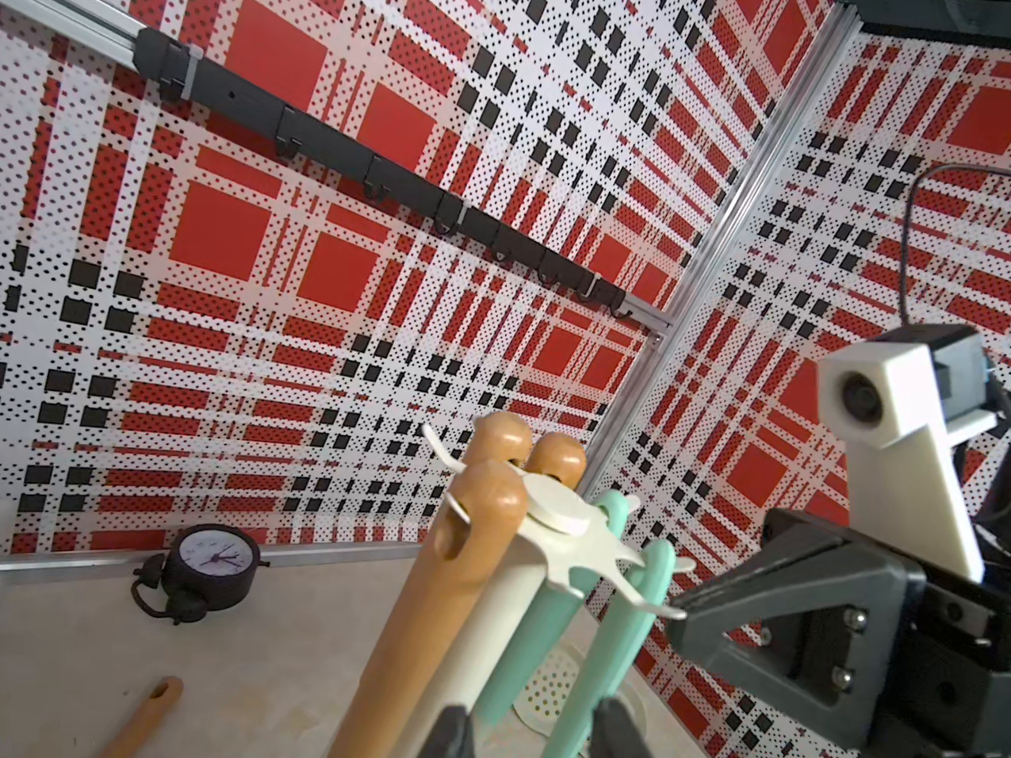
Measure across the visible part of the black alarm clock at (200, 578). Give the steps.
Real size ~ 8.3 cm
Opposite edges: (172, 543), (224, 608)
Apparent size = sqrt((224 - 172)**2 + (608 - 543)**2) = 83 px
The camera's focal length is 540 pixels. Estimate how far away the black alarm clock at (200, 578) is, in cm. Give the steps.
Depth = focal length * real size / apparent size = 540 * 8.3 / 83 = 54.0 cm
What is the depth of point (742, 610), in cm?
18.3
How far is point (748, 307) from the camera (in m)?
0.860
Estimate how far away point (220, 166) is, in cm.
46.0
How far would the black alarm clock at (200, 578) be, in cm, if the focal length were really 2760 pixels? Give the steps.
Depth = focal length * real size / apparent size = 2760 * 8.3 / 83 = 276.0 cm
